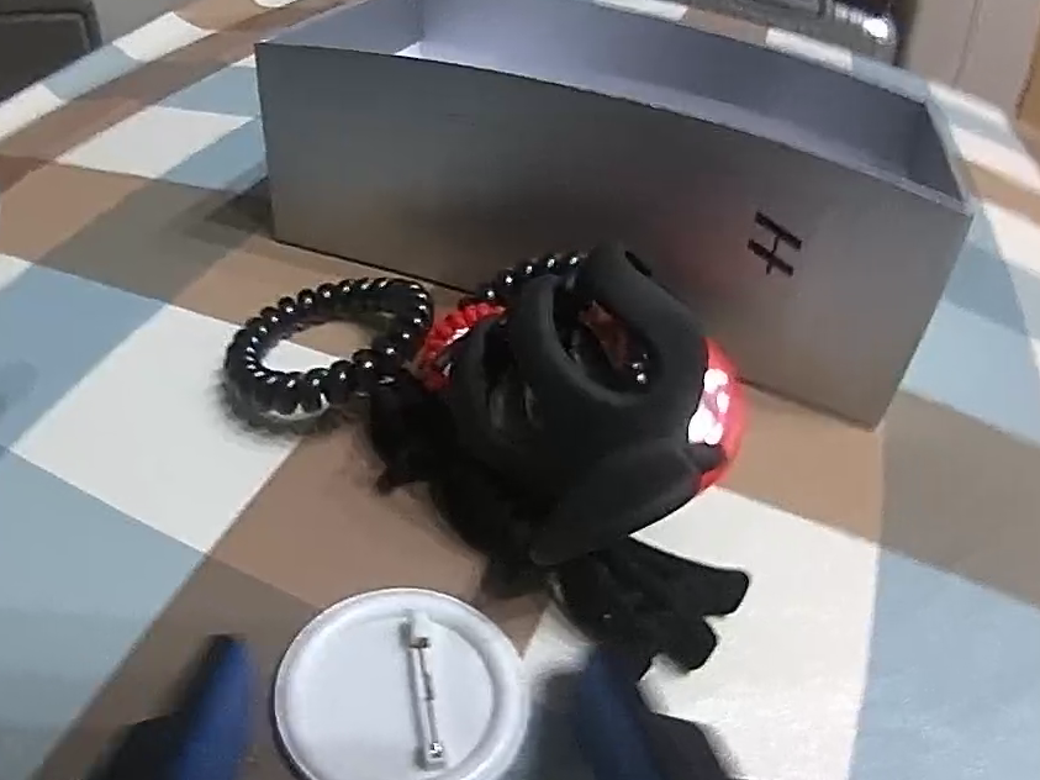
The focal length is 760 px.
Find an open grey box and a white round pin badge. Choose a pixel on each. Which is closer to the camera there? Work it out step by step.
Open grey box: pixel (598, 140), depth ≈ 15.6 cm
White round pin badge: pixel (401, 717), depth ≈ 12.0 cm
Comparison: 12.0 < 15.6
Closer: white round pin badge
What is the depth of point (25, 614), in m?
0.134
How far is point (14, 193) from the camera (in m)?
0.262
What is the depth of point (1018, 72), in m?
1.059
